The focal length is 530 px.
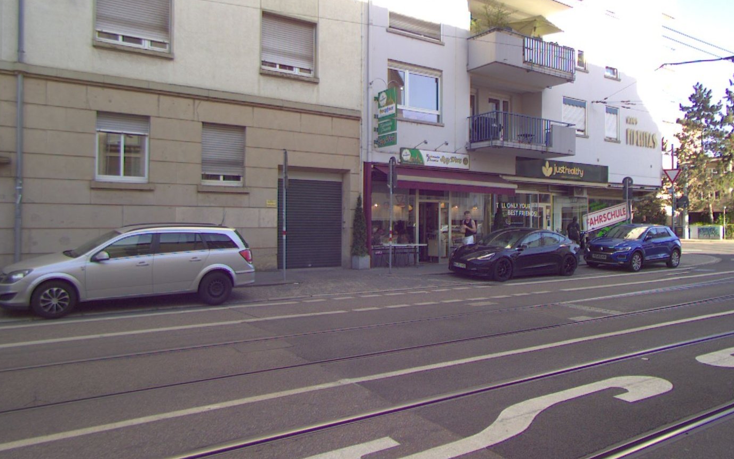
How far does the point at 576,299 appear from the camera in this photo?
388 inches

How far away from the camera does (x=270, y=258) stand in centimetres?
1513

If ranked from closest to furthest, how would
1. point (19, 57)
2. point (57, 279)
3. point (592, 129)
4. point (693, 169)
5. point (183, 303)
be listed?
point (57, 279)
point (183, 303)
point (19, 57)
point (592, 129)
point (693, 169)

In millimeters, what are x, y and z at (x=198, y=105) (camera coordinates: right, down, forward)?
(-4459, -3144, 13930)

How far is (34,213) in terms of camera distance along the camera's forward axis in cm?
1212

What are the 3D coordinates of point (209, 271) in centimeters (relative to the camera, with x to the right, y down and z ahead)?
(-307, 78, 1036)

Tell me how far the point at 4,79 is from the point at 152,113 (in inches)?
121

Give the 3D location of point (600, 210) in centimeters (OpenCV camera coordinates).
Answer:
(1164, -92, 2580)

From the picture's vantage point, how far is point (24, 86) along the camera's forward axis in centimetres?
1194

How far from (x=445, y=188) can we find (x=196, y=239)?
10791mm

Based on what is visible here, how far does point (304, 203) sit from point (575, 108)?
526 inches

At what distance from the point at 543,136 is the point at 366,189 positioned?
29.0ft

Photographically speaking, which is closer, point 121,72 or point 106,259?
point 106,259

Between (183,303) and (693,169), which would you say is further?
(693,169)

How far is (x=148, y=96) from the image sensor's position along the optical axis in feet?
43.7

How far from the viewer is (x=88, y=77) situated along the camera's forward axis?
12523mm

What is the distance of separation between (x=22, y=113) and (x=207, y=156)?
13.7ft

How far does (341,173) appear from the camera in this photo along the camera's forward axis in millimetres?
16557

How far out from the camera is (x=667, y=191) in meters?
65.9

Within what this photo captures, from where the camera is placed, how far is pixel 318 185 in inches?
641

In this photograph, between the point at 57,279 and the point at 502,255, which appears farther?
the point at 502,255

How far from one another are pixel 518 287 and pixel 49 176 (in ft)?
36.0

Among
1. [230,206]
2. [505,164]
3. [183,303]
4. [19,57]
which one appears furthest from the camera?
[505,164]
